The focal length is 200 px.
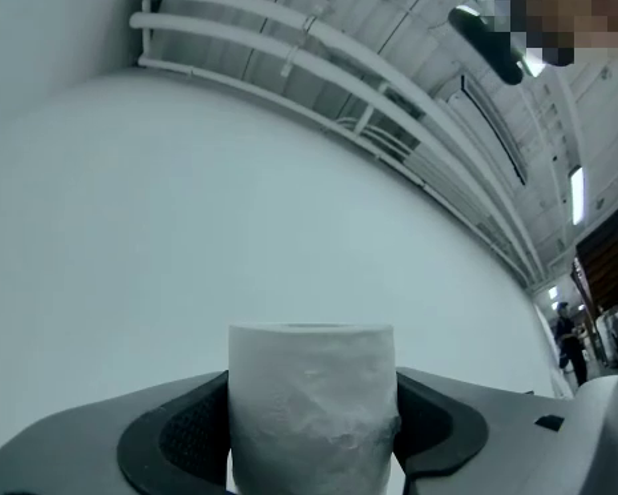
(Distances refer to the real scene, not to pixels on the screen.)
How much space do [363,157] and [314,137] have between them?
0.35 meters

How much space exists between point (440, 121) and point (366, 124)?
462mm

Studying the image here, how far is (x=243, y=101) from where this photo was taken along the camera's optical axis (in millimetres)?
920

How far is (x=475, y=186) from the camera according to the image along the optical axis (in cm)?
132.9

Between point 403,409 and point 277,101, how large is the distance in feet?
4.08

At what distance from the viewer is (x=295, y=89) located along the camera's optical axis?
120.3 centimetres

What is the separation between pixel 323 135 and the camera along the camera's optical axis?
3.601 feet

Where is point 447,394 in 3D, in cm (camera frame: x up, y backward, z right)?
(-5.8, -6.0, 5.8)

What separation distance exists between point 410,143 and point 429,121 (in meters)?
0.20

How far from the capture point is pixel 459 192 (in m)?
1.45

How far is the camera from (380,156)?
1180mm

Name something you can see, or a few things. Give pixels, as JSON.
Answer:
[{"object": "roll", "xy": [311, 454]}]

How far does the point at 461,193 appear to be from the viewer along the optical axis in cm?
146.4

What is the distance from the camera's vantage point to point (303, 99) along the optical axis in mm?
1249

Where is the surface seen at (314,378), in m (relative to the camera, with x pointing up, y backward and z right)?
(-0.053, -0.071, 0.002)
